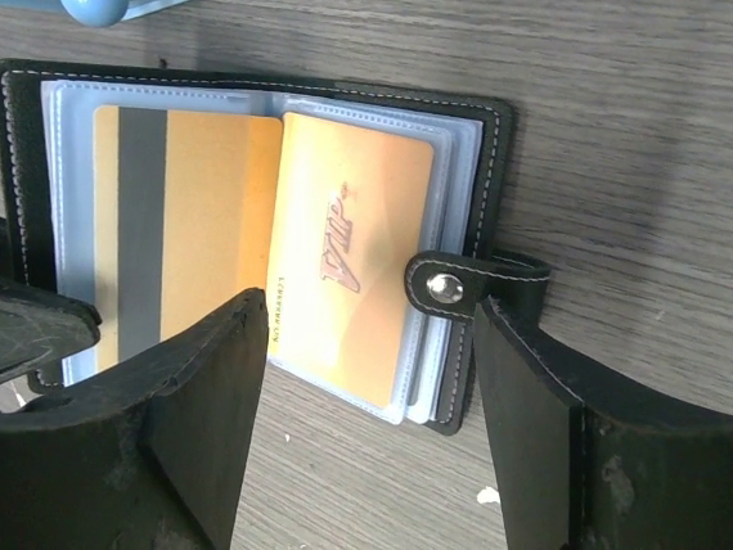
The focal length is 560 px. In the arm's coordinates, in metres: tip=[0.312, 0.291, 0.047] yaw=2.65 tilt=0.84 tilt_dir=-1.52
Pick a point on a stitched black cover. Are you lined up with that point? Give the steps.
Stitched black cover: pixel (19, 75)
Where the gripper would land if it went straight down: (403, 289)
Offset right in the image ≈ -0.080 m
Offset up in the image ≈ 0.059 m
Image right, in the arm's axes = (cos(yaw), sin(yaw)) = (cos(2.65), sin(2.65)) = (-0.882, 0.472)
Image up, in the arm's axes = (-sin(yaw), cos(yaw)) = (-0.472, -0.882)
Move = offset right × image right + offset up × image up = -0.080 × (-0.882, 0.472) + 0.059 × (-0.472, -0.882) = (0.043, -0.090) m
Target = tip + move = (0.312, 0.291) + (0.043, -0.090) = (0.355, 0.201) m
Length of the move = √(0.043² + (-0.090)²) = 0.100 m
Lined up (within 0.02 m)? 0.100 ≥ 0.02, so no
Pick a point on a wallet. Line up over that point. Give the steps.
Wallet: pixel (202, 184)
Where the gripper would land if it went straight down: (403, 289)
Offset right in the image ≈ -0.057 m
Offset up in the image ≈ 0.030 m
Image right, in the arm's axes = (cos(yaw), sin(yaw)) = (cos(2.65), sin(2.65)) = (-0.882, 0.472)
Image up, in the arm's axes = (-sin(yaw), cos(yaw)) = (-0.472, -0.882)
Move = offset right × image right + offset up × image up = -0.057 × (-0.882, 0.472) + 0.030 × (-0.472, -0.882) = (0.036, -0.053) m
Target = tip + move = (0.312, 0.291) + (0.036, -0.053) = (0.348, 0.238) m
Length of the move = √(0.036² + (-0.053)²) = 0.064 m
Lined up before moving (within 0.02 m)? 0.064 ≥ 0.02, so no
